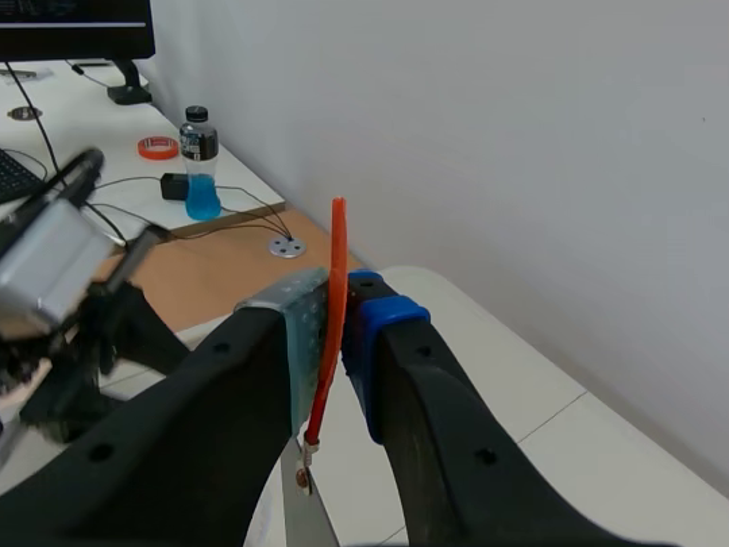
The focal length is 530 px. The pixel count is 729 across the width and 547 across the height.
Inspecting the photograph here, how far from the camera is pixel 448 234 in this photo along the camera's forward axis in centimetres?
84.3

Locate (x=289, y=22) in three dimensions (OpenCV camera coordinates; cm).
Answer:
(-13.9, -46.9, 99.2)

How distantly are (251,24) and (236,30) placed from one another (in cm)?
6.6

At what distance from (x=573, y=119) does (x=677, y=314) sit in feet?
0.846

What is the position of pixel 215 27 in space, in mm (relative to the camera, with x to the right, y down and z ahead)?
(-339, -560, 1215)

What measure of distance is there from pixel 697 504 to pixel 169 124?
138.9cm

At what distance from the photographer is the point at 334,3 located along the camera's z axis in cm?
88.1

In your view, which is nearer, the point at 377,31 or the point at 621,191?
the point at 621,191

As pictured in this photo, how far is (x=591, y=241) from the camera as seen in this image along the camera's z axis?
0.648m

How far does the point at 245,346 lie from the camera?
0.090 meters

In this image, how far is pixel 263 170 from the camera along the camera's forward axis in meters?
1.254

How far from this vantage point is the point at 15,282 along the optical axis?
18.8 cm

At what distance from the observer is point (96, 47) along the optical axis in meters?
1.252

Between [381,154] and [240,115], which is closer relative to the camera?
[381,154]

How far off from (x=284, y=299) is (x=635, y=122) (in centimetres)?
57.7

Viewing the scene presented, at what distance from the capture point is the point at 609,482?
46.4cm

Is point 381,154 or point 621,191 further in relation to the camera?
point 381,154
